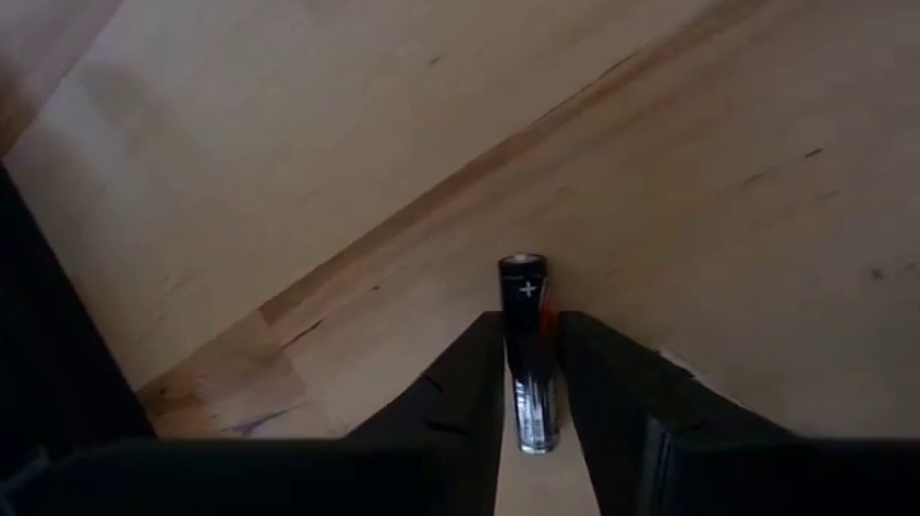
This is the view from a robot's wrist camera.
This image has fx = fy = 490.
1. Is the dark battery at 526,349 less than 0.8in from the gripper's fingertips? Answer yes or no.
Yes.
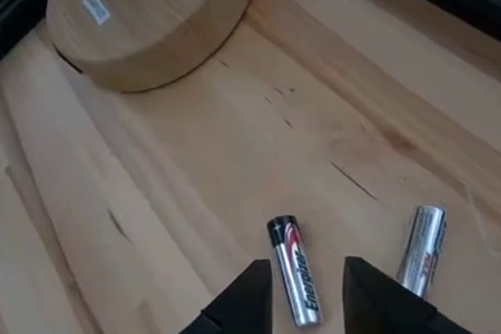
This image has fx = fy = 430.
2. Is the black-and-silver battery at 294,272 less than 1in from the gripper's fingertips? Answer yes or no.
No.
